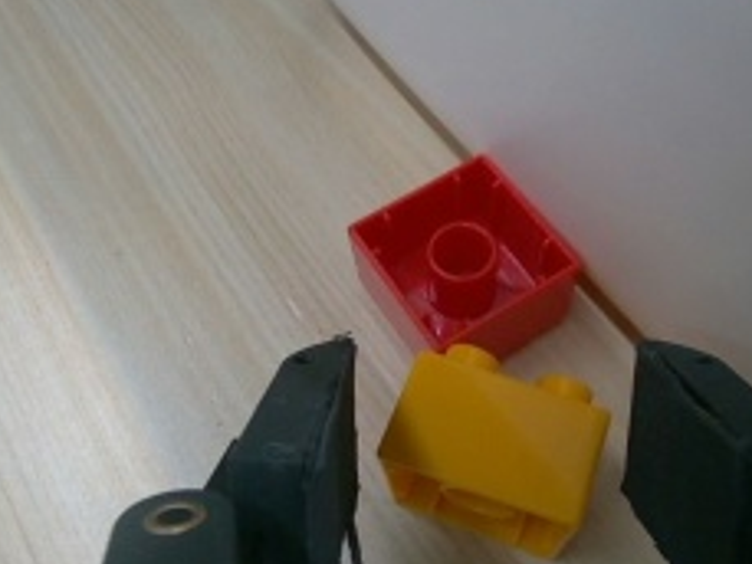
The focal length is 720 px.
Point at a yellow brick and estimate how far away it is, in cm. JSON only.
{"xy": [494, 447], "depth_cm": 10.6}
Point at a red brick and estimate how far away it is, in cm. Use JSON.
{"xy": [461, 273], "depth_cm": 13.9}
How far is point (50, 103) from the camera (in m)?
0.18
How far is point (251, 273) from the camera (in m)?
0.16
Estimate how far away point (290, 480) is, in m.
0.07
